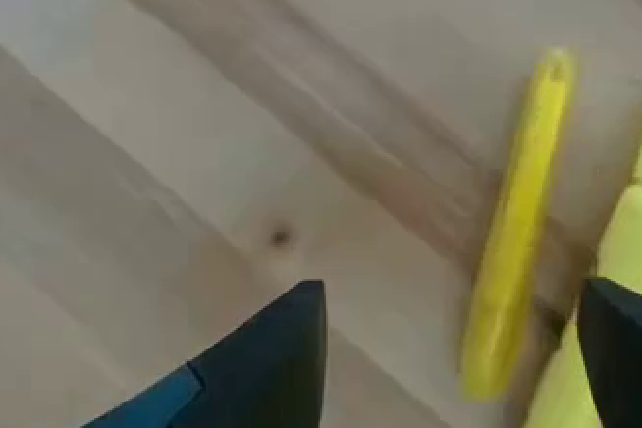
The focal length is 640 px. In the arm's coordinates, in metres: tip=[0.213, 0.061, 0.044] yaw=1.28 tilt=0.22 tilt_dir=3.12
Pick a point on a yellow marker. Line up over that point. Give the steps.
Yellow marker: pixel (501, 287)
Where the gripper would land: (458, 242)
Offset right in the picture ≈ 0.010 m
Offset up in the picture ≈ -0.009 m
Picture right, in the arm's axes = (cos(yaw), sin(yaw)) = (cos(1.28), sin(1.28)) = (0.287, 0.958)
Picture up, in the arm's axes = (-sin(yaw), cos(yaw)) = (-0.958, 0.287)
Move = offset right * picture right + offset up * picture up = 0.010 * (0.287, 0.958) + (-0.009) * (-0.958, 0.287) = (0.011, 0.007) m
Goal = tip + move = (0.213, 0.061) + (0.011, 0.007) = (0.224, 0.068) m
Distance to move = sqrt(0.011^2 + 0.007^2) = 0.013 m
Lined up already (within 0.02 m)? 0.013 < 0.02, so yes
